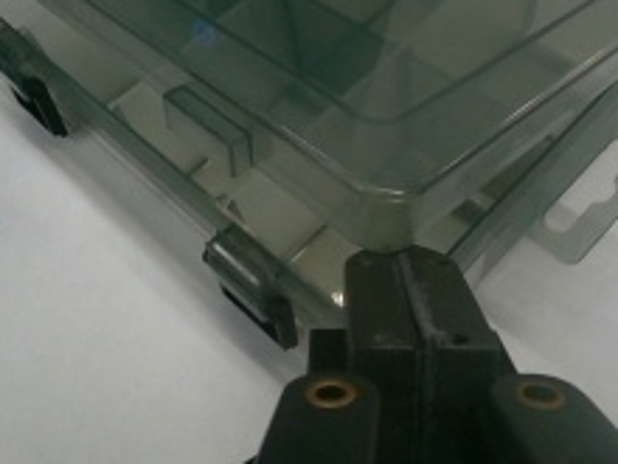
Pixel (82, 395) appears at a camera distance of 0.17 m.
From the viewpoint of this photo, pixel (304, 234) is 0.18 m away.
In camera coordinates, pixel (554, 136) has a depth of 0.14 m.
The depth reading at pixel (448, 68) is 0.16 m.
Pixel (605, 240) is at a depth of 0.17 m.
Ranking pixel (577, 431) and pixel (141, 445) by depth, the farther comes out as pixel (141, 445).
